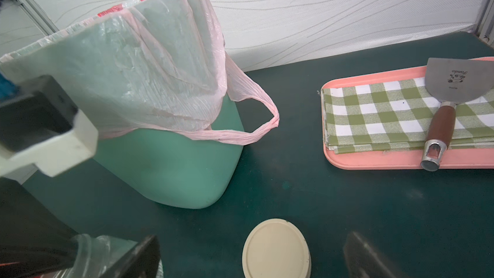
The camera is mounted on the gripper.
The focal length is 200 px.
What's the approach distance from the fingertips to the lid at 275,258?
82 mm from the fingertips.
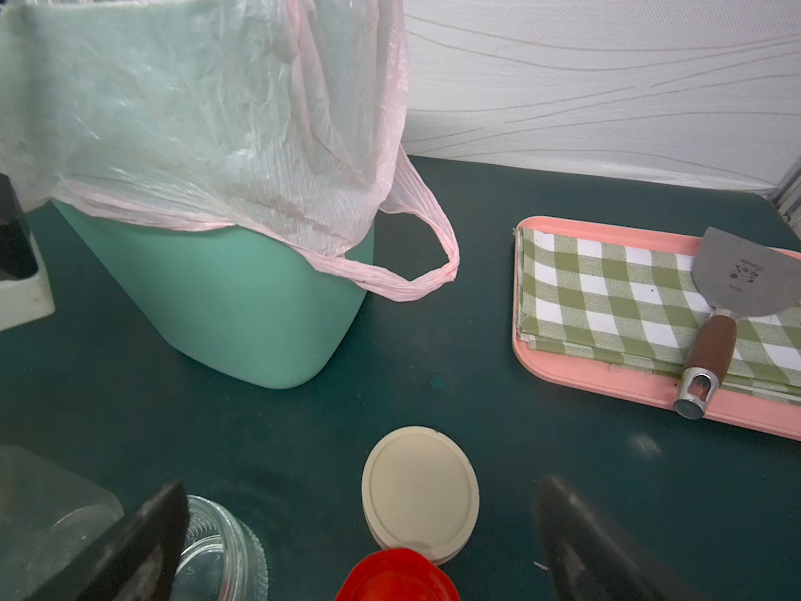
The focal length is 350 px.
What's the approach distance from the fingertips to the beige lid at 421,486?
104 mm from the fingertips.
